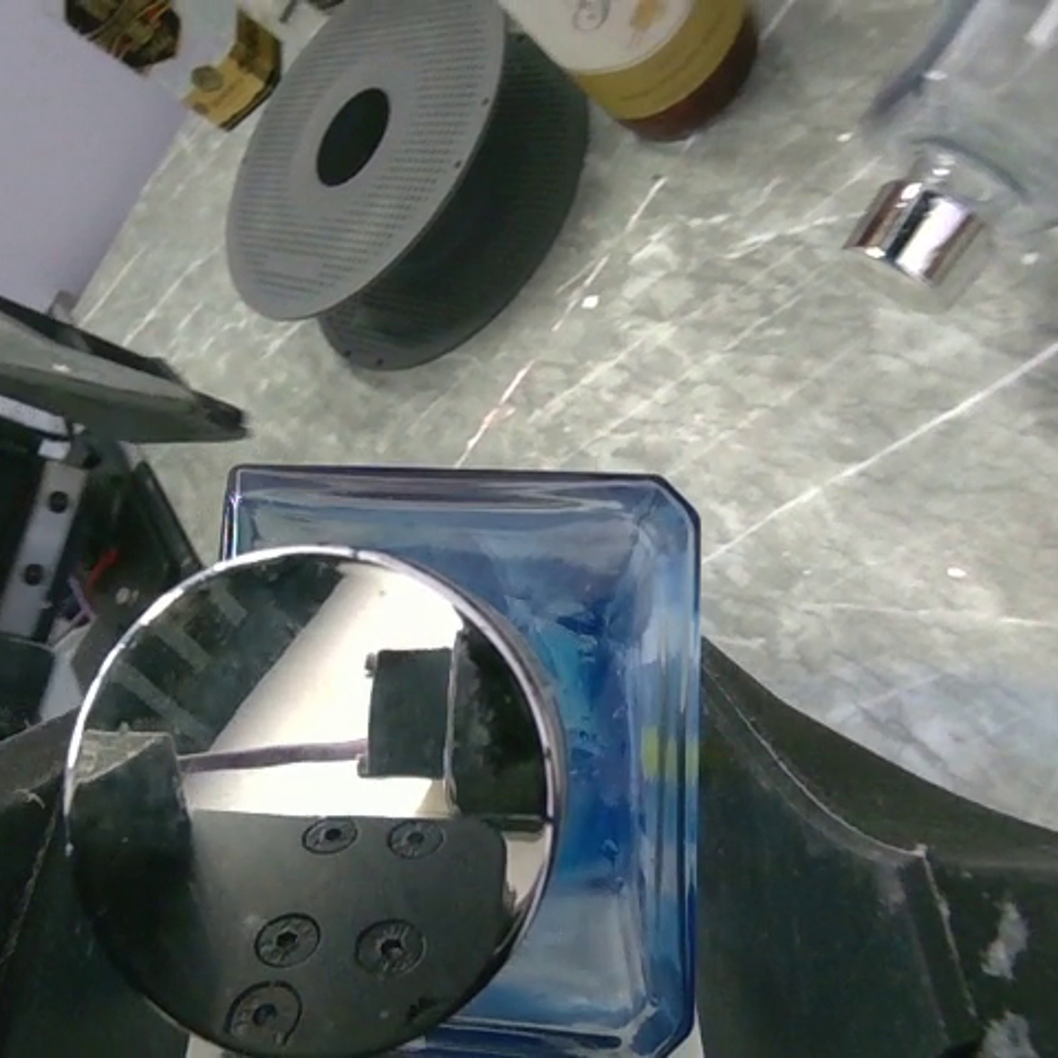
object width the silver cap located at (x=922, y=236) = 3.2 centimeters
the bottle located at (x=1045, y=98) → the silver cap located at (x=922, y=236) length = 4.0 centimeters
